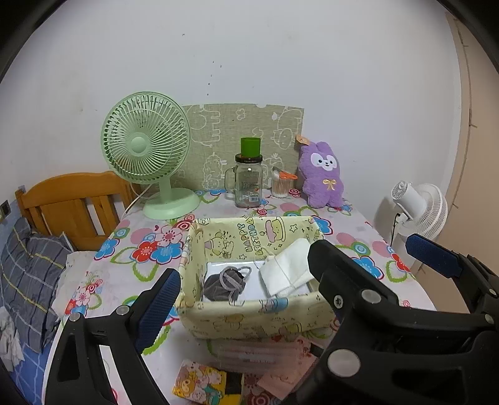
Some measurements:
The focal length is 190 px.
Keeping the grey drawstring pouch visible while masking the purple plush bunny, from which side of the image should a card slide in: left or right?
right
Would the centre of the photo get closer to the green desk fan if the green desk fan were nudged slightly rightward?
yes
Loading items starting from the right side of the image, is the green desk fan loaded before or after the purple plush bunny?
after
